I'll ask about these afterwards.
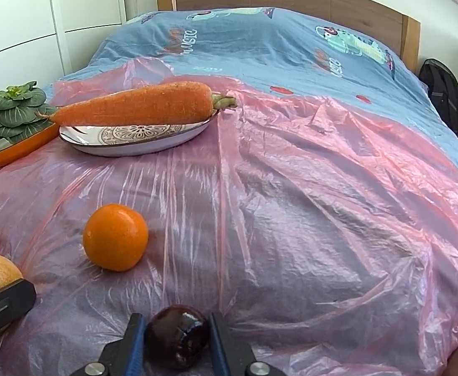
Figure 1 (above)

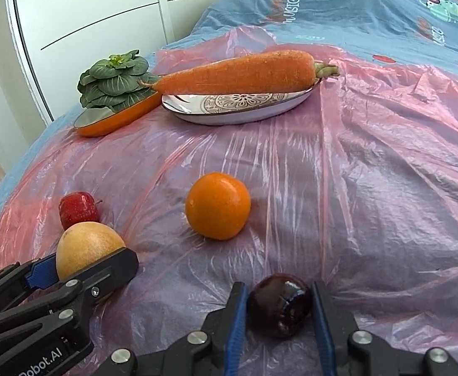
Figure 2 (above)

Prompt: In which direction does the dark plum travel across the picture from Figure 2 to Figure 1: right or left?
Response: Left

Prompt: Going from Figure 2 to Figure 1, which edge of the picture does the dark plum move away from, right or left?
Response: Right

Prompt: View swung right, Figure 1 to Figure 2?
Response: No

